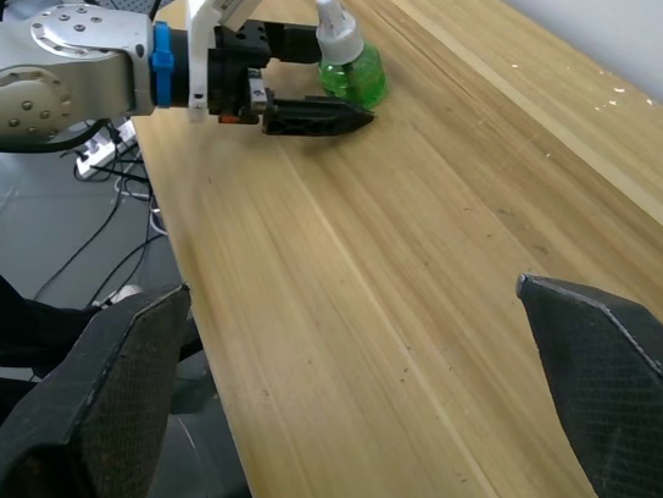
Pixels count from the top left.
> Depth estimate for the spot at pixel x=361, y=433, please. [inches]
Around 9.3in.
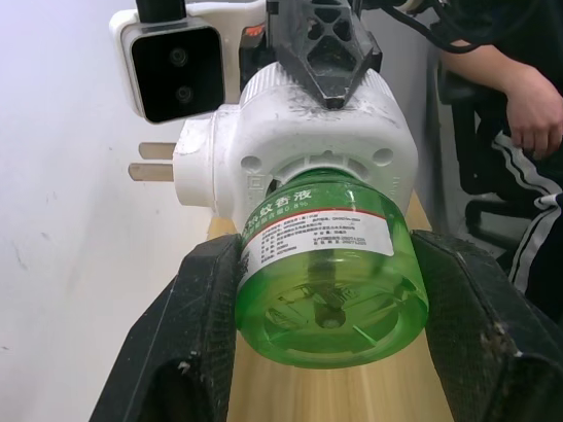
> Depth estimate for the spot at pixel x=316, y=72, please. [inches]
Around 4.1in.
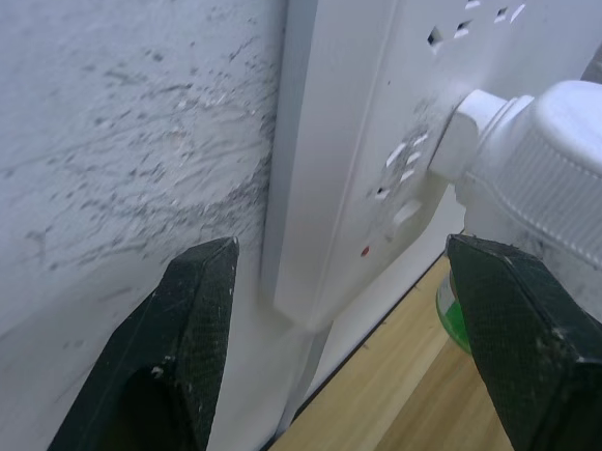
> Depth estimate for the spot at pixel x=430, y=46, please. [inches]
Around 3.8in.
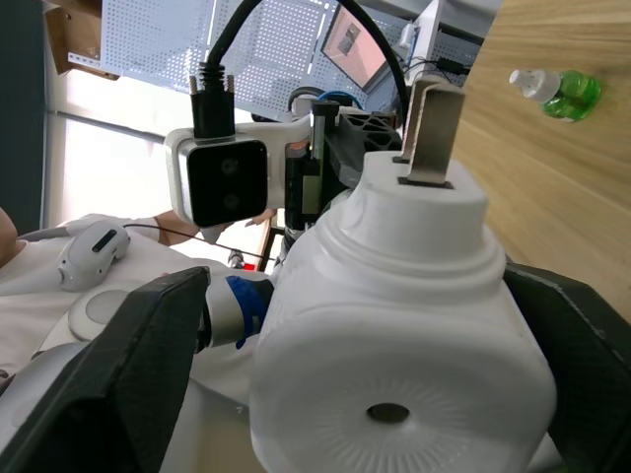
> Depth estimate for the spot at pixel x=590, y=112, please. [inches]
Around 14.4in.
